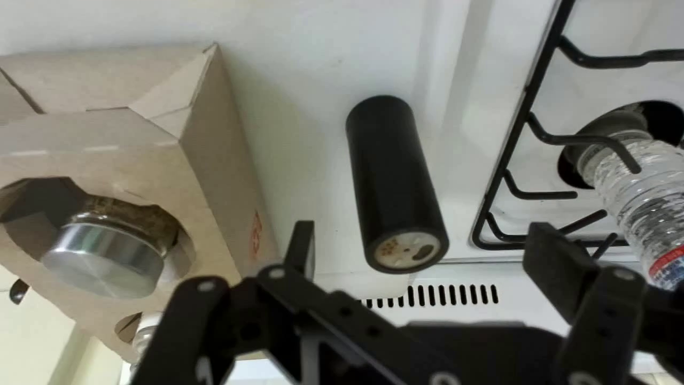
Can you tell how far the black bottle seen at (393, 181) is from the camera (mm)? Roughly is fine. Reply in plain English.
From the lens, the black bottle seen at (393, 181) is about 178 mm away.
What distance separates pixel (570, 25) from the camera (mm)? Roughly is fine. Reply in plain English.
The distance from the camera to pixel (570, 25) is 241 mm.
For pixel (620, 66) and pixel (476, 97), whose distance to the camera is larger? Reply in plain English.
Between pixel (620, 66) and pixel (476, 97), the greater distance from the camera belongs to pixel (476, 97).
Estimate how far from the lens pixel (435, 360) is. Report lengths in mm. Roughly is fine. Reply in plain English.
Pixel (435, 360) has a depth from the camera of 73 mm.
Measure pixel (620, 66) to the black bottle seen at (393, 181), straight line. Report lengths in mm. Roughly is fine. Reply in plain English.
A string stretched from pixel (620, 66) to the black bottle seen at (393, 181) would measure 161 mm.
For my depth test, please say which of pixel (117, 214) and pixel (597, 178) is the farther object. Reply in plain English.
Given pixel (117, 214) and pixel (597, 178), the farther one from the lens is pixel (597, 178).
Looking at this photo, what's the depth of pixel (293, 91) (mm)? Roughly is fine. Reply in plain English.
The z-distance from the camera to pixel (293, 91) is 212 mm.
